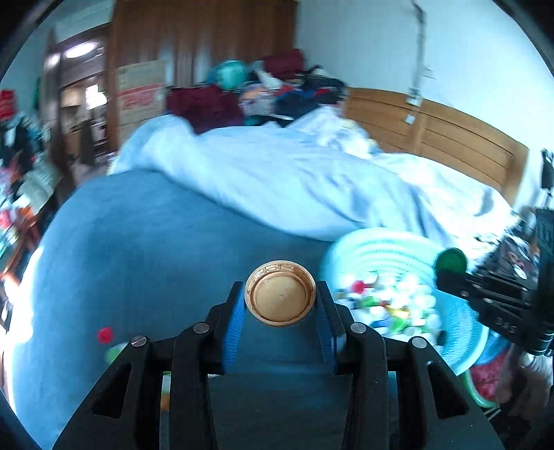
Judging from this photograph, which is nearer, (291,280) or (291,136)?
(291,280)

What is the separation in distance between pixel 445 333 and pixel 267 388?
13.68 inches

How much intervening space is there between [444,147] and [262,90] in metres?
1.40

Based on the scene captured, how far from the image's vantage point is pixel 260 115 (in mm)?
1517

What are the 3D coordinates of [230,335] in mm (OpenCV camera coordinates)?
(-20, 43, 82)

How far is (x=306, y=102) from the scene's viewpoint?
1.33m

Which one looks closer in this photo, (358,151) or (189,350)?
(189,350)

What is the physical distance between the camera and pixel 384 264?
41.0 centimetres

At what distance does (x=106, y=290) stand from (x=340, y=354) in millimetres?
504

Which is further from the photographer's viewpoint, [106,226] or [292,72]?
[292,72]

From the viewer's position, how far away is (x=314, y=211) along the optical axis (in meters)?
0.62

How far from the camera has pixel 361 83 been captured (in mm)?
1238

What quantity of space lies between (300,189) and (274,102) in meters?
1.13

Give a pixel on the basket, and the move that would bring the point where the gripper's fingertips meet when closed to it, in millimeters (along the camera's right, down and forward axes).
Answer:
[388,249], offset (232, -2, 273)

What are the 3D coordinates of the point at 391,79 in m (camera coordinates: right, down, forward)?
(0.795, -1.073, 1.028)

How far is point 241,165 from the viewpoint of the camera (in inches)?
29.85

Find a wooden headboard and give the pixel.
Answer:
(450, 135)

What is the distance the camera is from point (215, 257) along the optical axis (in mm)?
491

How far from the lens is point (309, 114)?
1.30 metres

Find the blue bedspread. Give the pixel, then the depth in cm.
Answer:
(145, 249), 48.2 cm

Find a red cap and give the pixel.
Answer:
(105, 335)

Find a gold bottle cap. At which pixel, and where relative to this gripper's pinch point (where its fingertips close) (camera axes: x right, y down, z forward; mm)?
(280, 298), offset (2, 0, -21)
